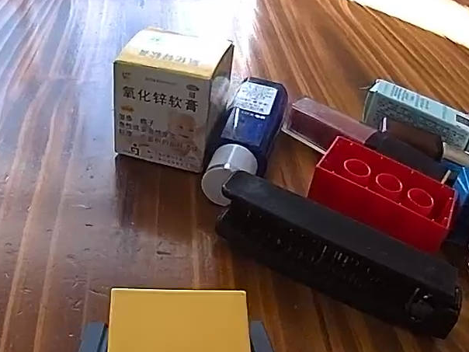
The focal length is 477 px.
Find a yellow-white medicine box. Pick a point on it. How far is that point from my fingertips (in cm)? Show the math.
Where the fingertips would meet: at (169, 336), depth ≈ 13.1 cm
Yellow-white medicine box: at (171, 110), depth ≈ 20.3 cm
Ahead = object depth − fingertip depth = 20.3 − 13.1 = 7.2 cm
Right of the fingertips ≈ 0.0 cm
Down from the fingertips ≈ -7.9 cm
Straight-line distance = √(ahead² + right² + down²) = √(7.2² + 0.0² + (-7.9)²) = 10.7 cm
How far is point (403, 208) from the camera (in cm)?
17.8
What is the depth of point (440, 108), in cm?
24.4
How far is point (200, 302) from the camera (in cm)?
10.6
